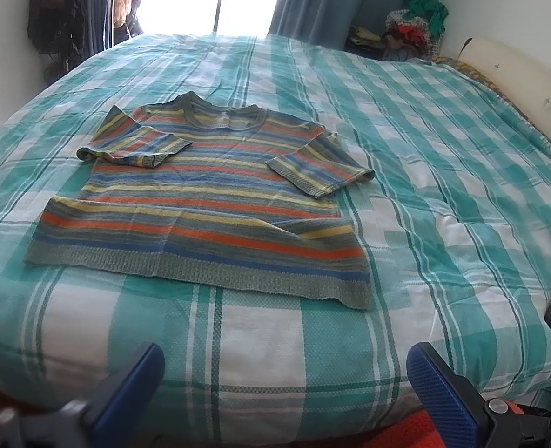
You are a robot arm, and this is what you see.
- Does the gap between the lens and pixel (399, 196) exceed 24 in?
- No
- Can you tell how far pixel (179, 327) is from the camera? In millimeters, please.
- About 229 mm
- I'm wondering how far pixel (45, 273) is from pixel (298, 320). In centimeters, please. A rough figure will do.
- About 27 cm
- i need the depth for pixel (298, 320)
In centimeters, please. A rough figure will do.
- About 26 cm
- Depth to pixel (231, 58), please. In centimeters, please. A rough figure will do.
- About 94 cm
